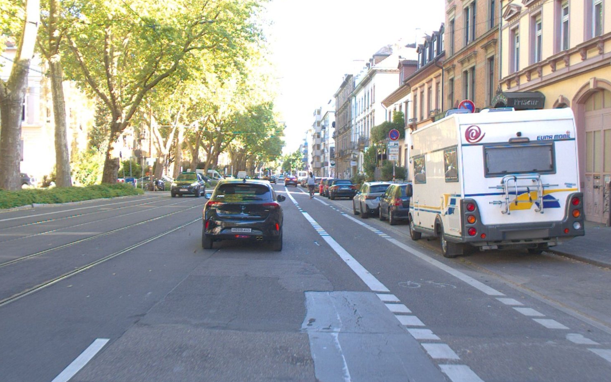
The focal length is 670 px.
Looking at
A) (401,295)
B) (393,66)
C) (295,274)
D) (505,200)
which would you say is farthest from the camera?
(393,66)

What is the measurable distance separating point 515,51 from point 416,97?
20827 mm

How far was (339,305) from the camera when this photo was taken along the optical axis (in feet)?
27.2

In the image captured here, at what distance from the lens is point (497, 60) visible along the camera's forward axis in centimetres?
3084

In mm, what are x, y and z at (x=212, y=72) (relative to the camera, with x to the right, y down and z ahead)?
(-6844, -8291, 48819)

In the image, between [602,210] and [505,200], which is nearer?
[505,200]

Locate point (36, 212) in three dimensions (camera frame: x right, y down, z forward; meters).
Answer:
(-10.42, 0.81, 25.70)

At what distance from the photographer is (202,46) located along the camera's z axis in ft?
152

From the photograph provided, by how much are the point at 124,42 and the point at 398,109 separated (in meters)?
23.0

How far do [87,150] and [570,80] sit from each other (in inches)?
2098

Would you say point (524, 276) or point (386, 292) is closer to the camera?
point (386, 292)

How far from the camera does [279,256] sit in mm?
13102

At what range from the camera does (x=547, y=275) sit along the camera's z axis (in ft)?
36.5

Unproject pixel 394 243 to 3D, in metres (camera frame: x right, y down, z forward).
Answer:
(2.22, 1.25, 16.76)

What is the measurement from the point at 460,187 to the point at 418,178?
4073 millimetres

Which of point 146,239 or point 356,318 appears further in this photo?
point 146,239

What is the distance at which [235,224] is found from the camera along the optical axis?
1311 cm

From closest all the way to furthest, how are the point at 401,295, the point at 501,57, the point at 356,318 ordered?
1. the point at 356,318
2. the point at 401,295
3. the point at 501,57

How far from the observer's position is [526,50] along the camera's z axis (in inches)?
1069

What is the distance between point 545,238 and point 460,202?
1951 mm

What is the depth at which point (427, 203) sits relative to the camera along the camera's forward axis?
15.7m

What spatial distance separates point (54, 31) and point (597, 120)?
97.6ft

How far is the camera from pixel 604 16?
20466mm
